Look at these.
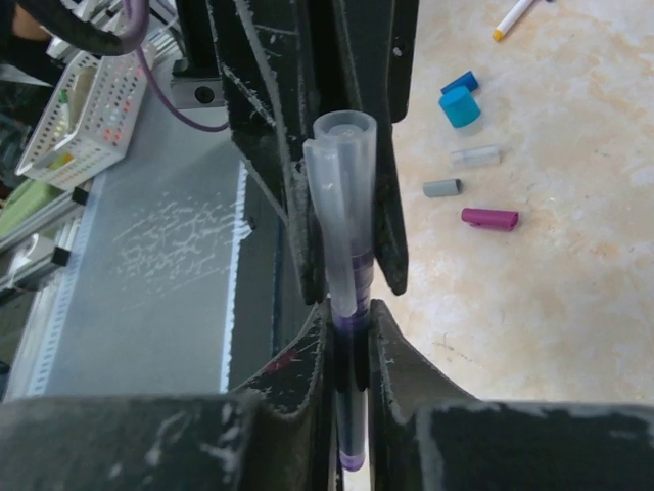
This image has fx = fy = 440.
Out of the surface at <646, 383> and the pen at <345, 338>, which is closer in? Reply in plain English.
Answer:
The pen at <345, 338> is nearer.
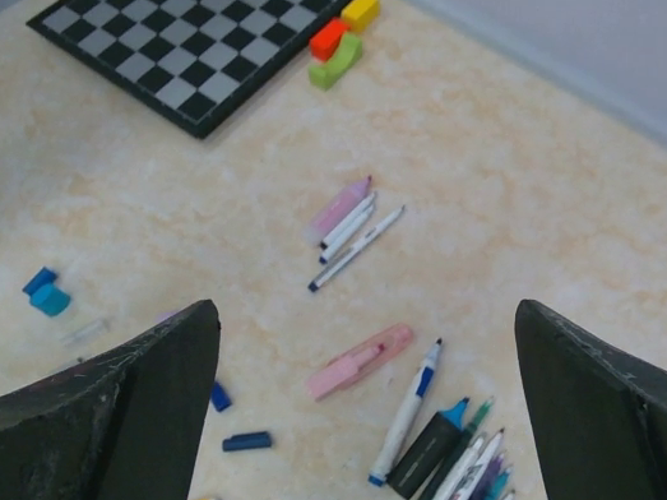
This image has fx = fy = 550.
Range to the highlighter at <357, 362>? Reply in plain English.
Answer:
Approximately 50.4 cm.
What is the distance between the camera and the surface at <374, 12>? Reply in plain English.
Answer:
Its depth is about 70.1 cm.
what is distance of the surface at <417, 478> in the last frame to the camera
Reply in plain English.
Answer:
Estimated at 45.4 cm.
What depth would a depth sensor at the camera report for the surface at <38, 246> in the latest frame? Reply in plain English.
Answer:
Depth: 60.4 cm.
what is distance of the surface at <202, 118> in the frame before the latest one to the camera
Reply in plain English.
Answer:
67.1 cm.
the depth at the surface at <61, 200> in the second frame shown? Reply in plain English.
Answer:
It's about 62.8 cm away.
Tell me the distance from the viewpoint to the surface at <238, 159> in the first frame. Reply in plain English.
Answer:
It's about 56.1 cm away.
